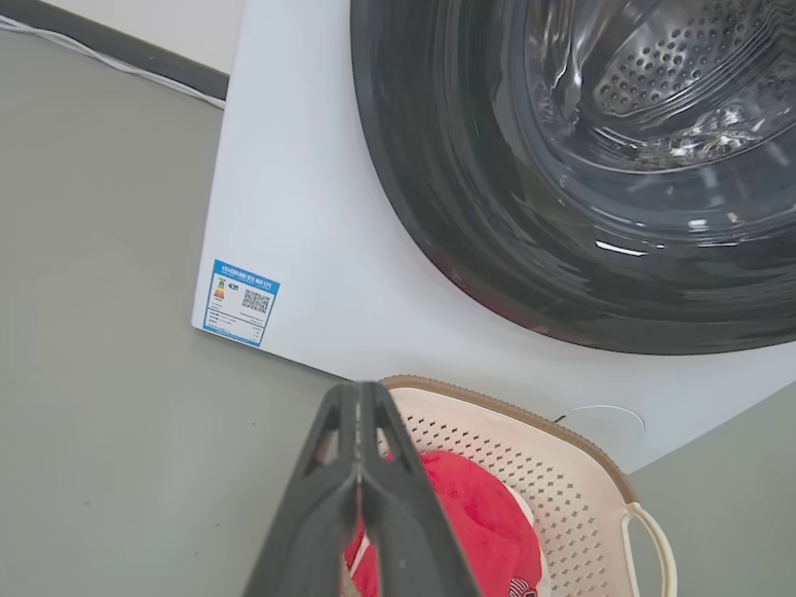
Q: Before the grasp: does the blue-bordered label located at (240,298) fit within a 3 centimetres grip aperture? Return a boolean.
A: false
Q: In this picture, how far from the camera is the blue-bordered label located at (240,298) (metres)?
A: 0.54 metres from the camera.
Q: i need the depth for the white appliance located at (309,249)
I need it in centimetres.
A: Roughly 49 centimetres.
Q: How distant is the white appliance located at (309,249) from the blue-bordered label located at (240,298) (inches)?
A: I get 4 inches.
